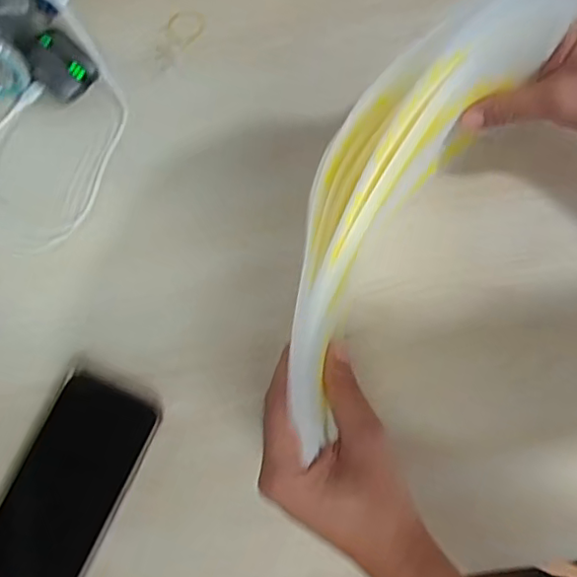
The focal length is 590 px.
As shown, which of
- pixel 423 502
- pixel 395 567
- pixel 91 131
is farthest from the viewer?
pixel 91 131

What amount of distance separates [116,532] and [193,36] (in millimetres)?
405

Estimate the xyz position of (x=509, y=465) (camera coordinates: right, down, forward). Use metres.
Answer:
(0.162, 0.130, 0.435)

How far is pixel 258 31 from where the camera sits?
0.516 metres

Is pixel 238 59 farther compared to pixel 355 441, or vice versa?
pixel 238 59

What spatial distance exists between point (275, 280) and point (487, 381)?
17.9cm

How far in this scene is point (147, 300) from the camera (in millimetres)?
463

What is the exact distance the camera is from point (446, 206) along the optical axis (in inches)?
18.85

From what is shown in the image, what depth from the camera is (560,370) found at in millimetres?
447

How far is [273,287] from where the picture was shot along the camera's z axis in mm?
469

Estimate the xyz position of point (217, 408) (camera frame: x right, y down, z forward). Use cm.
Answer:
(-5.4, 9.1, 45.0)

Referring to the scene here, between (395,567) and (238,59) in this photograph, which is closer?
(395,567)

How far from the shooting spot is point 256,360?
45.6cm

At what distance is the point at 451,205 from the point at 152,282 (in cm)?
24.7

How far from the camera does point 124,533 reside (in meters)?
0.425

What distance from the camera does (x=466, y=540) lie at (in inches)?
16.62

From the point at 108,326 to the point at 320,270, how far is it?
0.214 meters

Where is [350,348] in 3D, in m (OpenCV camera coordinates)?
(0.047, 0.046, 0.452)

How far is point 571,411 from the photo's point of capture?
441 mm

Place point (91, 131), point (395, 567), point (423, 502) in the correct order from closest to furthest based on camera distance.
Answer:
point (395, 567) → point (423, 502) → point (91, 131)

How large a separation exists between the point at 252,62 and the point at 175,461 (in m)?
0.335

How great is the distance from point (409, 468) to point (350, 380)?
10.6 cm

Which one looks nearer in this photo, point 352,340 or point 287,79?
point 352,340
